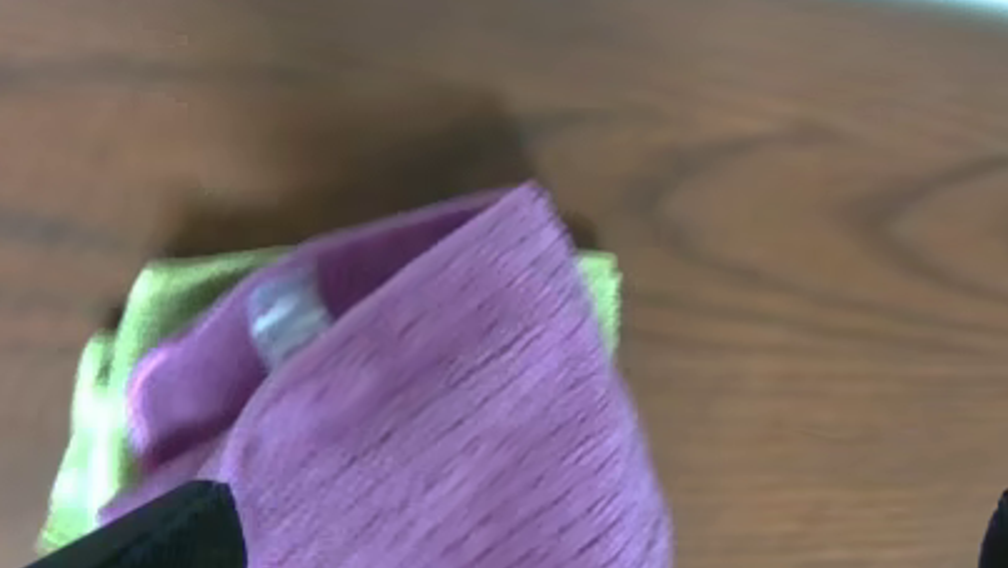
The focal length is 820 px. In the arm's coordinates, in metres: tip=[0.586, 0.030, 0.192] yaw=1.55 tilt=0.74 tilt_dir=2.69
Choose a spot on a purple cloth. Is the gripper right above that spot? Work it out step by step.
Purple cloth: at (428, 459)
Spot straight below the gripper: (420, 459)
Gap right in the picture ≈ 0.002 m
Gap up in the picture ≈ 0.000 m
Picture right, in the arm's axes = (cos(yaw), sin(yaw)) = (cos(1.55), sin(1.55)) = (0.021, 1.000)
Picture up, in the arm's axes = (-sin(yaw), cos(yaw)) = (-1.000, 0.021)
Move = gap right × picture right + gap up × picture up = 0.002 × (0.021, 1.000) + 0.000 × (-1.000, 0.021) = (0.000, 0.002) m
New position = tip + move = (0.586, 0.030) + (0.000, 0.002) = (0.586, 0.032) m
Length of the move = √(0.000² + 0.002²) = 0.002 m
Lined up (within 0.02 m)? 0.002 < 0.02, so yes
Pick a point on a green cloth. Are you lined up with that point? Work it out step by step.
Green cloth: at (178, 286)
Spot straight below the gripper: (420, 459)
Gap right in the picture ≈ -0.065 m
Gap up in the picture ≈ 0.046 m
Picture right, in the arm's axes = (cos(yaw), sin(yaw)) = (cos(1.55), sin(1.55)) = (0.021, 1.000)
Picture up, in the arm's axes = (-sin(yaw), cos(yaw)) = (-1.000, 0.021)
Move = gap right × picture right + gap up × picture up = -0.065 × (0.021, 1.000) + 0.046 × (-1.000, 0.021) = (-0.047, -0.064) m
New position = tip + move = (0.586, 0.030) + (-0.047, -0.064) = (0.539, -0.034) m
Length of the move = √((-0.047)² + (-0.064)²) = 0.079 m
Lined up (within 0.02 m)? 0.079 ≥ 0.02, so no
